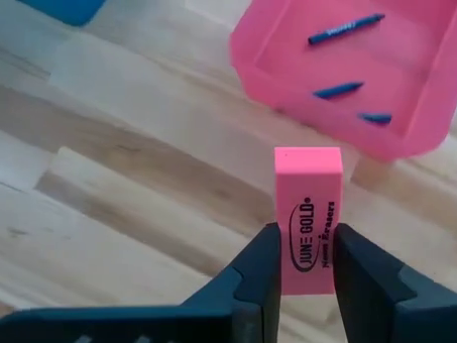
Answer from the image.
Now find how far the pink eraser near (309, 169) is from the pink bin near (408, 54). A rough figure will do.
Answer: 12 inches
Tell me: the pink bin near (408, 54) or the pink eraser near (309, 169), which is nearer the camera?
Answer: the pink eraser
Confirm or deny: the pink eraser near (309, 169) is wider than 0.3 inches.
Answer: yes
